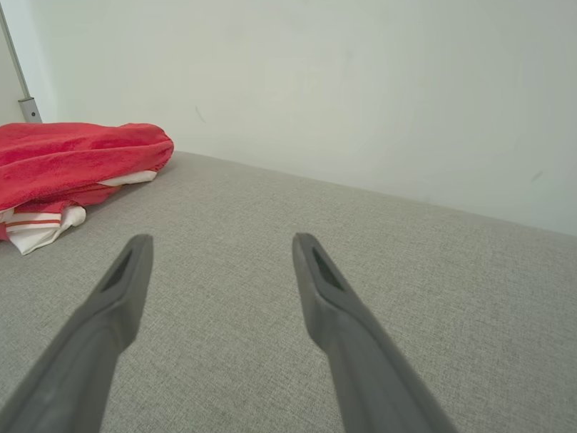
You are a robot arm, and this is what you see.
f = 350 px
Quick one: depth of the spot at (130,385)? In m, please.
It's 0.192 metres away.
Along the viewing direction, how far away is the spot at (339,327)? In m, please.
Its depth is about 0.079 metres.
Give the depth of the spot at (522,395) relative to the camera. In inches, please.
7.4 inches.
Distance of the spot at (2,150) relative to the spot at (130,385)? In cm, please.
Roughly 29.3 centimetres.
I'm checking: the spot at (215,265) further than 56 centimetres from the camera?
No
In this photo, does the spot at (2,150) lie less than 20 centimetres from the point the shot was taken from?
No
